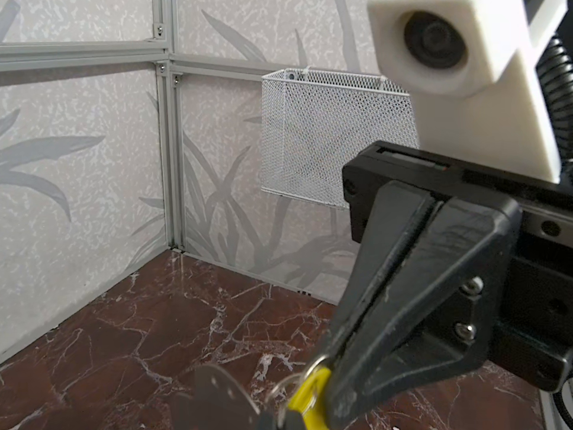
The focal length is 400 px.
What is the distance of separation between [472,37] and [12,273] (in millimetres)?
695

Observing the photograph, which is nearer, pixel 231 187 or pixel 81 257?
pixel 81 257

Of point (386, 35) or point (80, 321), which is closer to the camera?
point (386, 35)

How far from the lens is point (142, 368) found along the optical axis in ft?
1.889

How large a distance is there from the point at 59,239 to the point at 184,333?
259mm

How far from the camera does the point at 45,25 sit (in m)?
0.564

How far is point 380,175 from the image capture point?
0.538ft

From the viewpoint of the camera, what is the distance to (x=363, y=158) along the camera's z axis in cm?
17.7

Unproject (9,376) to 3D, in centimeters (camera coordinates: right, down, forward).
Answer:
(-37.9, 20.6, 54.5)

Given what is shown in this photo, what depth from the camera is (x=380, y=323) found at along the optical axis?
125mm

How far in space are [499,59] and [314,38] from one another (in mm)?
621

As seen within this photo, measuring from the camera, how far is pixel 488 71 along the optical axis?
10.1cm

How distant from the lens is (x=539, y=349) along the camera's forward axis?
146 mm

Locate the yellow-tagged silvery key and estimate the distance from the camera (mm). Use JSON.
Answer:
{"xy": [314, 397], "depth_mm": 120}

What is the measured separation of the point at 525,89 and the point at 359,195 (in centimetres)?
7.7

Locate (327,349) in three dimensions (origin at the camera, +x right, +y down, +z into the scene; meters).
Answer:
(0.013, 0.039, 0.126)

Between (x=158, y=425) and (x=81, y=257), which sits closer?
(x=158, y=425)

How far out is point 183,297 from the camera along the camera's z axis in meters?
0.724
